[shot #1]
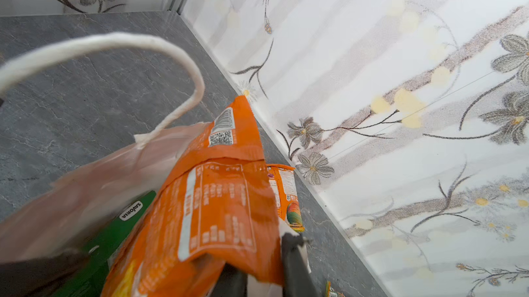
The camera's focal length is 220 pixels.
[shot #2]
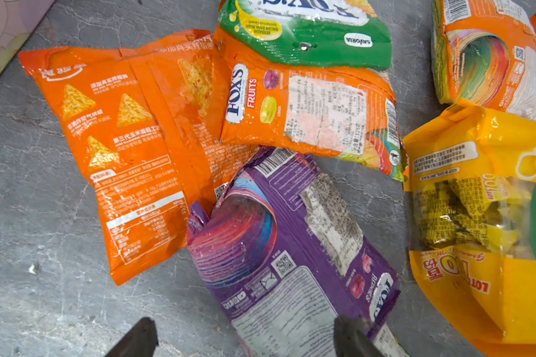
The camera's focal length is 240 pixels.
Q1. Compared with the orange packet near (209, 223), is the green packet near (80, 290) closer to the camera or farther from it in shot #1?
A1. farther

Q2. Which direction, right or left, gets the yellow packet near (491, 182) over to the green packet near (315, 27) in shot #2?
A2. left

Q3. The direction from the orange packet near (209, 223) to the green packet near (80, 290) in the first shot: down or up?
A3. down

